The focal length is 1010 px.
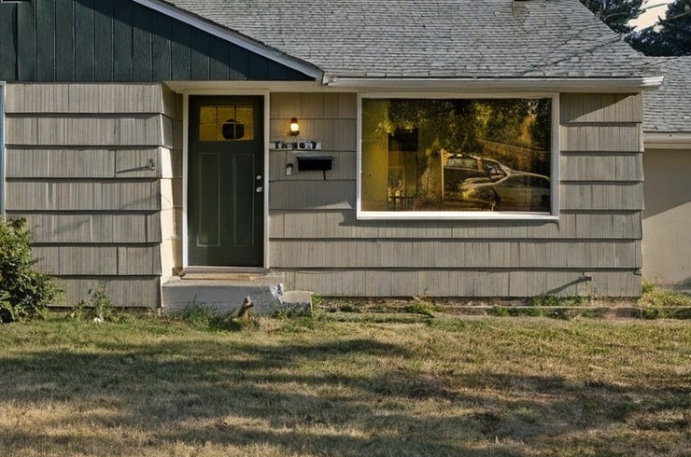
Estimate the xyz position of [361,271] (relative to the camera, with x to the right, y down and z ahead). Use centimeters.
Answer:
(18, 50, 1171)

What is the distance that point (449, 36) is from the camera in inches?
495

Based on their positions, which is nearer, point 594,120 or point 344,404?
point 344,404

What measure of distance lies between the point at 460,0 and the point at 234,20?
3.14 meters

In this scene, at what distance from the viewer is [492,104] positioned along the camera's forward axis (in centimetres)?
1182

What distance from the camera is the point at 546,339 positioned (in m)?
9.90

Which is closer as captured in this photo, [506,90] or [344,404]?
[344,404]

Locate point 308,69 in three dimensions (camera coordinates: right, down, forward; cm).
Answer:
(-39, -167, 1058)

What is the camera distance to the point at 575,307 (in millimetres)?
11611

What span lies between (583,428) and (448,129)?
5.82 meters

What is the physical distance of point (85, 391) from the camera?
726 cm

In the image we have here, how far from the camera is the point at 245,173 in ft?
39.0

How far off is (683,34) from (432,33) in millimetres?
23943

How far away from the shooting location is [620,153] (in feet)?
38.8

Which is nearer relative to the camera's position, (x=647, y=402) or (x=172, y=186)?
(x=647, y=402)

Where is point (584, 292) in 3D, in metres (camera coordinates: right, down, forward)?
(2.73, 0.73, 11.82)

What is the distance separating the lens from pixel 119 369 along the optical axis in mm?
8063

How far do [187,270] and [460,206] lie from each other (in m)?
3.27

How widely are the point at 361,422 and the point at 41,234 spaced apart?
5.50m

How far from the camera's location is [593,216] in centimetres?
1183

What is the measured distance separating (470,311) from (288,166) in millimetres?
2645
